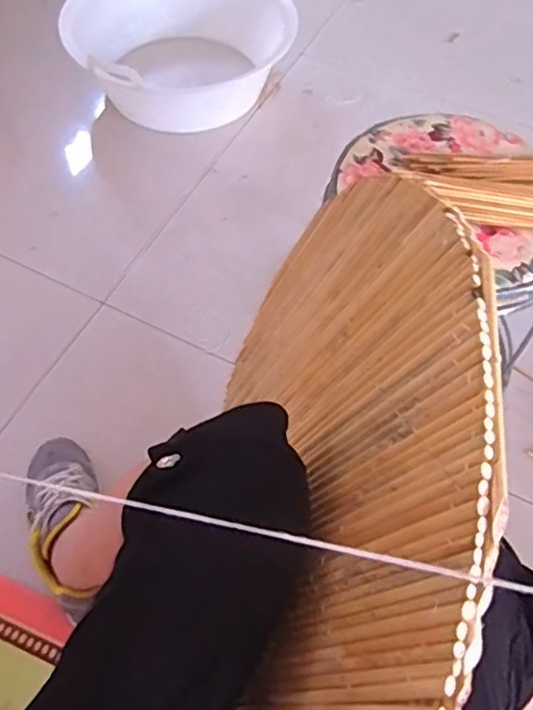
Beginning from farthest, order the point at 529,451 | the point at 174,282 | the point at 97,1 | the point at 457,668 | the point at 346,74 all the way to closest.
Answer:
1. the point at 346,74
2. the point at 97,1
3. the point at 174,282
4. the point at 529,451
5. the point at 457,668

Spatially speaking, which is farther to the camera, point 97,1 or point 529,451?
point 97,1

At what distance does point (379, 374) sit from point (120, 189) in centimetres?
79.0

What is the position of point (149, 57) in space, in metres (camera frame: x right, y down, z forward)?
(-0.264, -0.674, 1.294)

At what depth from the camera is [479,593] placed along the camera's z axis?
12.03 inches

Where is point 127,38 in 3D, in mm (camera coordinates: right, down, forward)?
(-309, -701, 1265)

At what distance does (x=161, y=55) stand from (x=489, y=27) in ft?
2.645

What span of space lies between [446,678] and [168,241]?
0.875m

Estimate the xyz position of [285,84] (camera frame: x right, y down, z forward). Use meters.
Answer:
(0.042, -0.603, 1.288)

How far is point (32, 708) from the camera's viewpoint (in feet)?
1.323

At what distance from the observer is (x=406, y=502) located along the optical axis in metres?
0.367

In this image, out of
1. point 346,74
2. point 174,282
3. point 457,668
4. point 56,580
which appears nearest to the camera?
point 457,668

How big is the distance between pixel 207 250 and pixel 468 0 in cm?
102.4

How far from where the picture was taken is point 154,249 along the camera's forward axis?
1.046 metres

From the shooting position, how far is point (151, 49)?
1306mm

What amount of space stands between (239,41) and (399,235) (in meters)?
1.112

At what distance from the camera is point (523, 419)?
884 millimetres

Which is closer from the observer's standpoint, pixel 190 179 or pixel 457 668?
pixel 457 668

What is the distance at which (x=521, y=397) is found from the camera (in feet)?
2.959

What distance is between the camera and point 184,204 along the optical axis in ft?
3.529

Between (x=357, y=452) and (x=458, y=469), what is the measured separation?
0.373ft

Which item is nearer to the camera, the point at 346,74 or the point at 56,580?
the point at 56,580

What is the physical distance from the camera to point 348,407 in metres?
0.469
